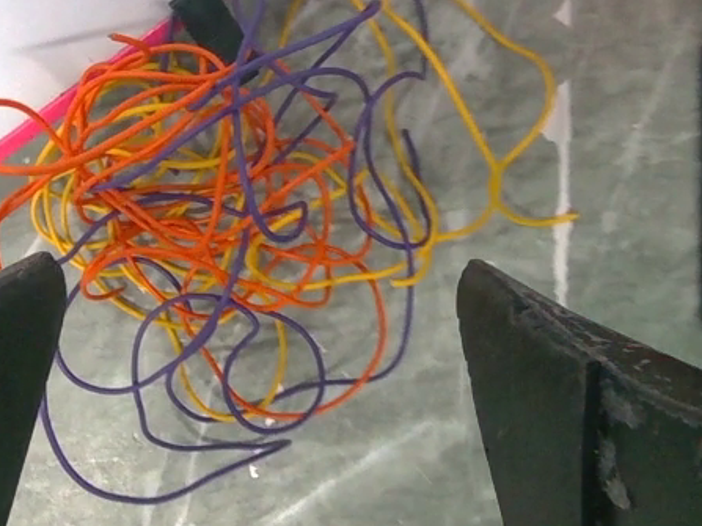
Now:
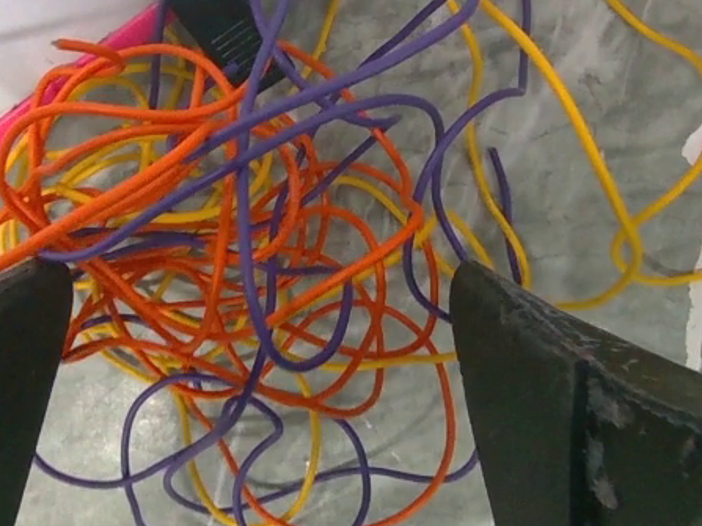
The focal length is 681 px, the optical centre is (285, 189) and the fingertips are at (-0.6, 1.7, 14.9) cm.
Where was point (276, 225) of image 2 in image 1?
[253, 184]
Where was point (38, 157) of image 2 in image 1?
[83, 126]
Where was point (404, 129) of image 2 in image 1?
[341, 116]
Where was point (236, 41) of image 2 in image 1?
[223, 43]
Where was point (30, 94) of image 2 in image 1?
[76, 82]
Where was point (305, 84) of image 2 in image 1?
[270, 78]
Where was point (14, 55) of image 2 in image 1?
[65, 55]
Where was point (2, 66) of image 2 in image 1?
[56, 63]
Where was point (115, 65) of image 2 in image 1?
[140, 59]
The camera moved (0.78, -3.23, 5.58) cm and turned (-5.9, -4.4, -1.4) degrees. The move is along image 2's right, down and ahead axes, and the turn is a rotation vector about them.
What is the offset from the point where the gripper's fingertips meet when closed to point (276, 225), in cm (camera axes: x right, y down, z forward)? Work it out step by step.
Match in image 1: (253, 184)
Lens distortion: small
Corrected for the turn = (253, 184) rotated by (5.9, 4.4, 1.4) degrees = (306, 113)
Shift in y = 113 - 225 = -112 px
Pixels from centre = 113 - 189 = -76 px
Depth = (focal length * move down - pixels from centre * move ahead) / shift = (681 * (-3.23) - (-76) * 5.58) / (-112) = (-2199.63 - (-424.08)) / (-112) = -1775.55 / (-112) = 15.9 cm
Right of the camera = (x - centre x) * depth / focal length = (276 - 285) * 15.9 / 681 = -0.2 cm
Down from the camera = (y - centre y) * depth / focal length = (225 - 189) * 15.9 / 681 = 0.8 cm
Offset = (right, down, depth) - fingertips = (-0.2, 0.8, 15.9) - (-0.6, 1.7, 14.9) = (0.4, -0.9, 1.0) cm
Would the fingertips close on that exact spot? maybe
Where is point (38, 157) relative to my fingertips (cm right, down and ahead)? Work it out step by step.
Match in image 1: (83, 126)
Lens distortion: small
Corrected for the turn = (83, 126) rotated by (5.9, 4.4, 1.4) degrees = (139, 52)
Shift in y = 52 - 157 = -105 px
Pixels from centre = 52 - 189 = -137 px
Depth = (focal length * move down - pixels from centre * move ahead) / shift = (681 * (-3.23) - (-137) * 5.58) / (-105) = (-2199.63 - (-764.46)) / (-105) = -1435.17 / (-105) = 13.7 cm
Right of the camera = (x - centre x) * depth / focal length = (38 - 285) * 13.7 / 681 = -5.0 cm
Down from the camera = (y - centre y) * depth / focal length = (157 - 189) * 13.7 / 681 = -0.6 cm
Offset = (right, down, depth) - fingertips = (-5.0, -0.6, 13.7) - (-0.6, 1.7, 14.9) = (-4.4, -2.3, -1.2) cm
Would the fingertips close on that exact spot? no
